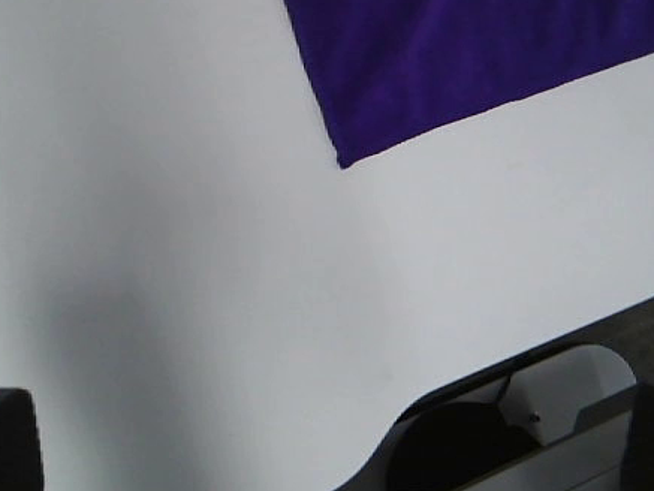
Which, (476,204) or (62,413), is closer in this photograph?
(62,413)

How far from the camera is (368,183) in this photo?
13.69 inches

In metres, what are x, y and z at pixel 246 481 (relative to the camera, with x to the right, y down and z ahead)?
(-0.036, 0.105, 0.330)

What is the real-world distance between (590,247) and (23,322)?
0.897 feet

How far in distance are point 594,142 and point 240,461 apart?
238mm

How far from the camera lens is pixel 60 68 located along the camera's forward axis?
1.023ft

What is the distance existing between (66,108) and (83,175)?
1.13 inches

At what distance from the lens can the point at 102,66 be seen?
0.316 meters

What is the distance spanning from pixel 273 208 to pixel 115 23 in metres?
0.103

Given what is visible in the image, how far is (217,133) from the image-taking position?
329 millimetres

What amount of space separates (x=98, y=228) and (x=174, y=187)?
0.119 ft

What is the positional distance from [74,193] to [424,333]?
0.171 metres

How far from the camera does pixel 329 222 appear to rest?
1.123 feet

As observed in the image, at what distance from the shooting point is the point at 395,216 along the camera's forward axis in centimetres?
35.1

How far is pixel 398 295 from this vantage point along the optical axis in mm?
352

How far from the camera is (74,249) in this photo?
0.312 metres

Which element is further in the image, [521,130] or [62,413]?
[521,130]

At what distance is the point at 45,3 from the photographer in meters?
0.311

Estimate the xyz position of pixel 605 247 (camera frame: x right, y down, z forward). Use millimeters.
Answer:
(145, 1, 384)

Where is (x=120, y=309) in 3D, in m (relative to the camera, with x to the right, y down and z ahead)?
(-0.088, 0.027, 0.316)
